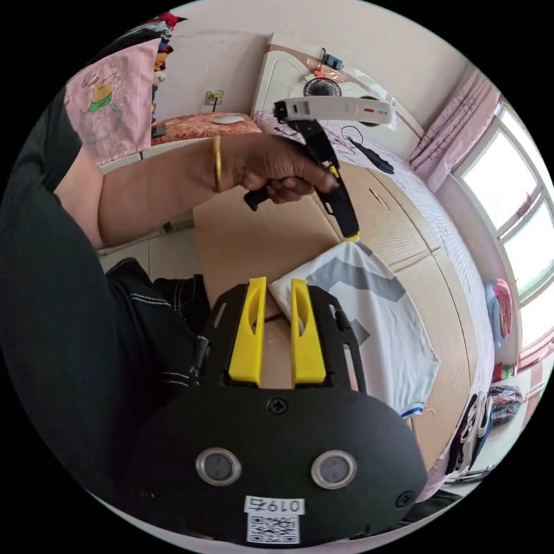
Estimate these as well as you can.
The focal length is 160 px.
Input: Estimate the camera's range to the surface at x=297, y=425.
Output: 3.9 centimetres
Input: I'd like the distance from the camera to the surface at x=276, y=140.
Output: 15.1 centimetres
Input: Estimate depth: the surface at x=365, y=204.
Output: 47.7 centimetres
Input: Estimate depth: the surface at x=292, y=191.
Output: 19.9 centimetres
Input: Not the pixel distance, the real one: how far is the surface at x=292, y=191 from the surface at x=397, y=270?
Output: 37.2 centimetres
